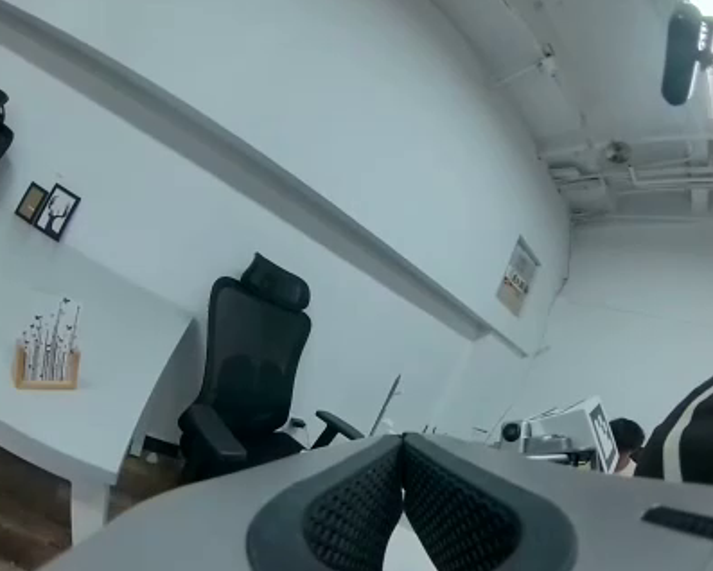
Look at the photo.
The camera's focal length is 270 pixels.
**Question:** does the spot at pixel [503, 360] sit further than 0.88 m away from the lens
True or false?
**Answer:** true

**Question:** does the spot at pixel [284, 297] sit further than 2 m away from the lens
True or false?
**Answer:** false

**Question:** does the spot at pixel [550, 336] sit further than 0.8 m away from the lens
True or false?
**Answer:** true

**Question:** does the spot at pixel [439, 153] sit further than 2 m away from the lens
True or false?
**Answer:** false

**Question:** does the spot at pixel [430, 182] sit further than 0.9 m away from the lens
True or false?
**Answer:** true

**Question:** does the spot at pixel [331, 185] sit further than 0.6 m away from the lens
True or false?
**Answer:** true

